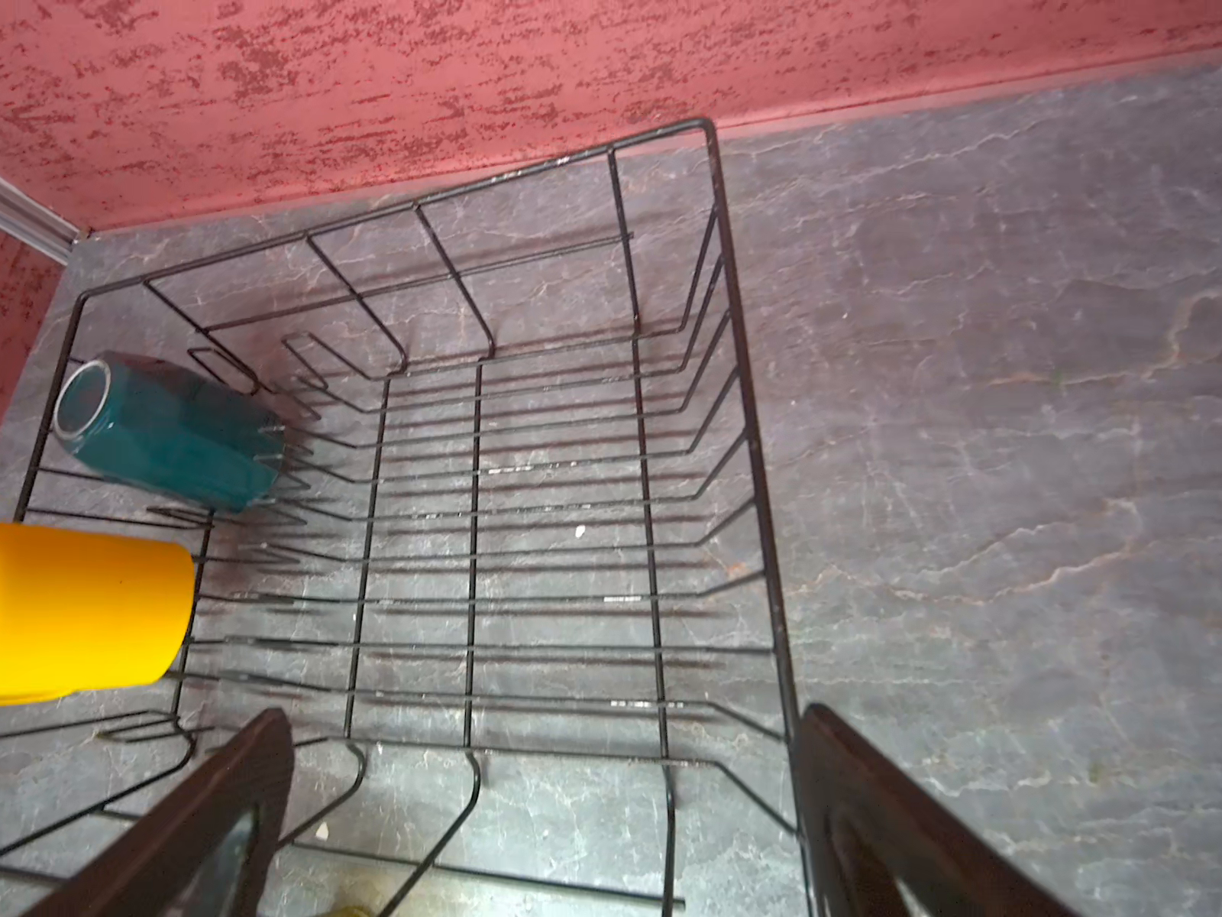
> When adding a border on one side to centre the teal mug @ <159, 428>, which side is left without a border, left or right?
right
> Using the usual image convention with the origin at the top-left corner, which has a greater row index: the teal mug @ <159, 428> or the yellow mug @ <52, 613>?
the yellow mug
